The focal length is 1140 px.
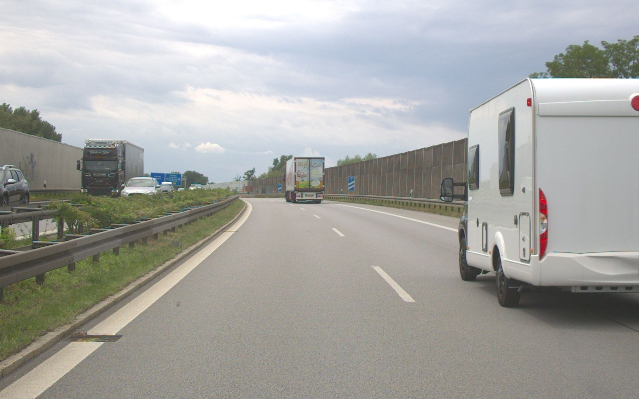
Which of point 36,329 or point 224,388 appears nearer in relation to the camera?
point 224,388

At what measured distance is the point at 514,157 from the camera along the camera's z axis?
13.3 meters

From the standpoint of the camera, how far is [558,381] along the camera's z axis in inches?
344

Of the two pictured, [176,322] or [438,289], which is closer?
[176,322]

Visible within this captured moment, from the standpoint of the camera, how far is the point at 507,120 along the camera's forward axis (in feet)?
46.2

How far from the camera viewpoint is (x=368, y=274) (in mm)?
18713

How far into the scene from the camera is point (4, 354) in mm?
9082

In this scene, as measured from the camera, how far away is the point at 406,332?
1149 cm

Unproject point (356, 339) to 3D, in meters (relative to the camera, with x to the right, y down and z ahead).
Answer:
(0.38, 1.38, 11.04)

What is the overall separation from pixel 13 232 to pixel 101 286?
135 cm

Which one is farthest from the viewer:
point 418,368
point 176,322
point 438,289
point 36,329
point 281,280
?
point 281,280

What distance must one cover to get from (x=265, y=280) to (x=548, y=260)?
663 cm

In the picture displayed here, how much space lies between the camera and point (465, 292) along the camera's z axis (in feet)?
51.1

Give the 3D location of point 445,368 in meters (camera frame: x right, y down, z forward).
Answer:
(1.05, 1.41, 9.32)

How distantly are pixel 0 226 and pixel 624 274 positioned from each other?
729 centimetres

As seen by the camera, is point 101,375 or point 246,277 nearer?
point 101,375

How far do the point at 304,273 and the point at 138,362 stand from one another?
9.31 meters

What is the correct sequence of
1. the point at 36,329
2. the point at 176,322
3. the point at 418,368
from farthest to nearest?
the point at 176,322 > the point at 36,329 > the point at 418,368

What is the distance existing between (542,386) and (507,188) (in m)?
5.84

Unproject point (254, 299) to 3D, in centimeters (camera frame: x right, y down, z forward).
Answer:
(-80, 133, 1467)

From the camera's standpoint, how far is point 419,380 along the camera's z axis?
345 inches

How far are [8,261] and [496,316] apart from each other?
5.56 meters

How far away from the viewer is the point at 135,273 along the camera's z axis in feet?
55.0
